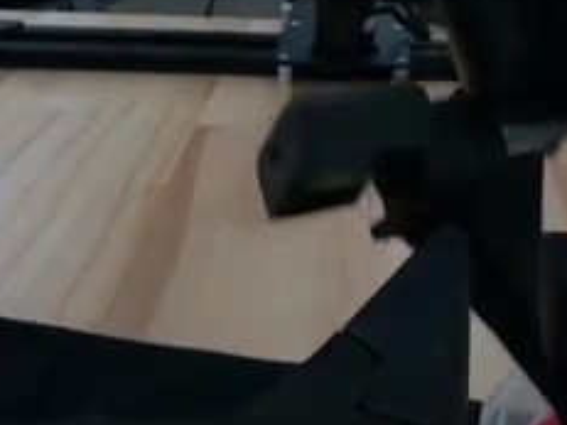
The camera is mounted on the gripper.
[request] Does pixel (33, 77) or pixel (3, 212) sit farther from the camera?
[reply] pixel (33, 77)
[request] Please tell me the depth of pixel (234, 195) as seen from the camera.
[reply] 56.5 cm
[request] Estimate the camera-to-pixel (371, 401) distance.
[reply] 6.3 cm
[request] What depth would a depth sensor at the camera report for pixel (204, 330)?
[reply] 43.4 cm
